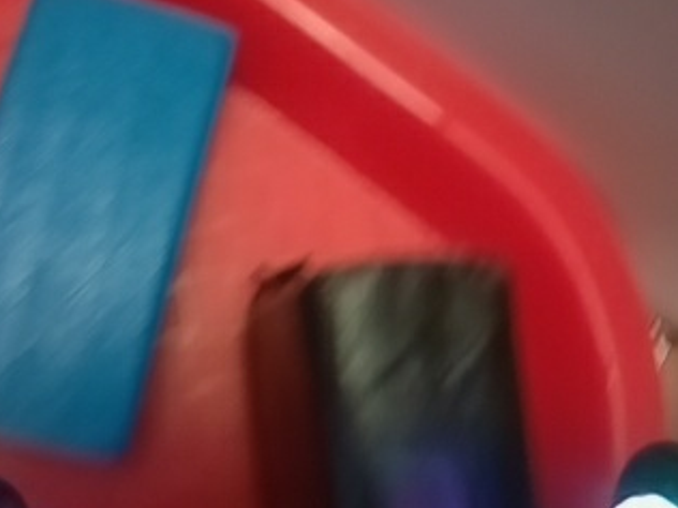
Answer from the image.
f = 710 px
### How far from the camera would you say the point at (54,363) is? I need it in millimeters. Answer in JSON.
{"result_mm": 84}

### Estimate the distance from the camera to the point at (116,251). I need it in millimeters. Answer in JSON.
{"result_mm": 89}

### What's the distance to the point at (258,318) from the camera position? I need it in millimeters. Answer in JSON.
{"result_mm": 94}

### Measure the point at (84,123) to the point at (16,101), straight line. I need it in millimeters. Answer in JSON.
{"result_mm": 9}

